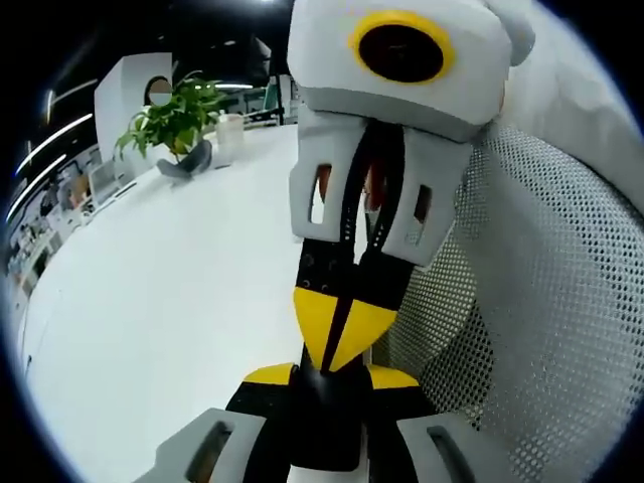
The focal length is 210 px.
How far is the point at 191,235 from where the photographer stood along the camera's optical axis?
9.66 inches

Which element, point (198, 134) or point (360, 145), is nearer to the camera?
point (360, 145)

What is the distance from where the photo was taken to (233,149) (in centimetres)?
48.1

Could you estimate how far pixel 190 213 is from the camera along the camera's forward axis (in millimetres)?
294

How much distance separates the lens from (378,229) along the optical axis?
0.092m

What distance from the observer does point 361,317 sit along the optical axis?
0.313 feet

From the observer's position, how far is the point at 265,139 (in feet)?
2.597

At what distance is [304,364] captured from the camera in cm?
10.9

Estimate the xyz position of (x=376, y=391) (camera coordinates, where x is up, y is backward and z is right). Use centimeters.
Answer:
(-5.4, -7.5, 1.8)

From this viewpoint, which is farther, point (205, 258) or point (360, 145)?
point (205, 258)

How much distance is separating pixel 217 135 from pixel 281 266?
500 mm

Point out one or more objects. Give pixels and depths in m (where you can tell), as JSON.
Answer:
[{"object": "white cup", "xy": [229, 136], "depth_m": 0.451}, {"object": "white table", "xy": [171, 302], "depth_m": 0.163}, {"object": "potted plant", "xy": [171, 121]}]

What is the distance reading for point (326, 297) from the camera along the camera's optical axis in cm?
9.6

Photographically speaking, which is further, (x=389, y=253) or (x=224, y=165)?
(x=224, y=165)

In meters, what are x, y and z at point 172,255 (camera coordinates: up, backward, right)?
(0.008, -0.216, -0.206)

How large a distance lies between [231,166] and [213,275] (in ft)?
1.406

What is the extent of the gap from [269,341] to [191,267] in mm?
136

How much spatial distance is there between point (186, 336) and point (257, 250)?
0.117 metres
